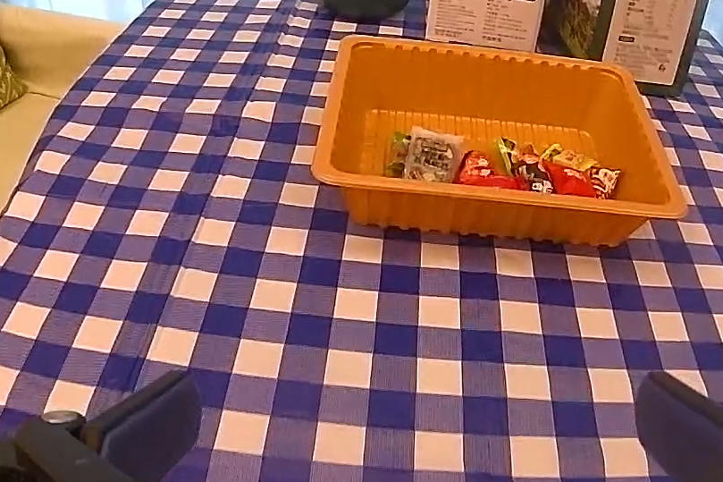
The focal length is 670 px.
Measure the straight-line distance from the orange tray at pixel <651, 149> to the checked cloth at pixel <400, 328>. [inches] Format: JSON

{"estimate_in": 10.0}

Am I right that the orange tray at pixel <651, 149> is wider than 7 inches? Format: JSON

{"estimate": true}

Which one is deeper in the image, the orange tray at pixel <651, 149> or the checked cloth at pixel <400, 328>? Format: JSON

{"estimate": "orange tray"}

